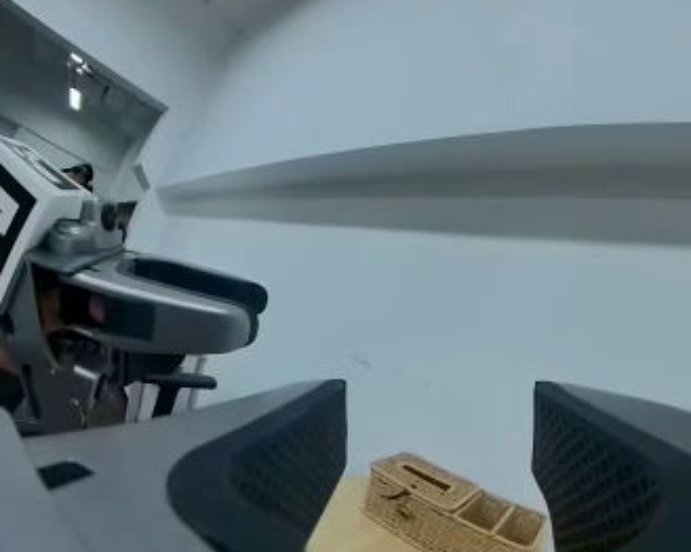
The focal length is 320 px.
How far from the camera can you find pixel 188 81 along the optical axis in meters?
2.447

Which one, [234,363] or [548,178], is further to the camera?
[234,363]

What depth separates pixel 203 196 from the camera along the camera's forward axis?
1.948 metres

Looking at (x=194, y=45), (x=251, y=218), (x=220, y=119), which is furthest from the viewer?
(x=194, y=45)

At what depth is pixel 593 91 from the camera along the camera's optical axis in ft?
1.210

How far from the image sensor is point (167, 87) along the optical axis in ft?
7.718

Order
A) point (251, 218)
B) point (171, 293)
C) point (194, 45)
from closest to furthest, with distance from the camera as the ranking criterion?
1. point (171, 293)
2. point (251, 218)
3. point (194, 45)

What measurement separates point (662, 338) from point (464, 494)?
1.408 ft

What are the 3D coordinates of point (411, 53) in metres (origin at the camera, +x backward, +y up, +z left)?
(-0.736, 0.609, -0.153)

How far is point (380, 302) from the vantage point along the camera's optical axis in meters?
0.787

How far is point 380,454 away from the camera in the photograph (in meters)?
0.696

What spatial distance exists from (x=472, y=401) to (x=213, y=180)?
1496 millimetres

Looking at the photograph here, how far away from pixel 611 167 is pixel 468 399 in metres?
0.534

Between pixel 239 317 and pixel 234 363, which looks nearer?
pixel 239 317

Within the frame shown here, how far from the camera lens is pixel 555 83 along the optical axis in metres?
0.423

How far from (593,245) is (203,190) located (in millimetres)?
1908

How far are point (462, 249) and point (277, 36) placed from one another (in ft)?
6.181

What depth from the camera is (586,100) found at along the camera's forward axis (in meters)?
0.376

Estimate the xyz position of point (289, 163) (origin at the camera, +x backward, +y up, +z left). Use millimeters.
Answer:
(-1003, 352, 189)

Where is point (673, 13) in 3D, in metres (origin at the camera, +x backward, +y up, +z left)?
(-0.260, 0.489, -0.585)

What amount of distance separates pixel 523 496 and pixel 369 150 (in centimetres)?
79.8

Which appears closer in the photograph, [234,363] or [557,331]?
[557,331]

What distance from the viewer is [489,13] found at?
58.2 cm
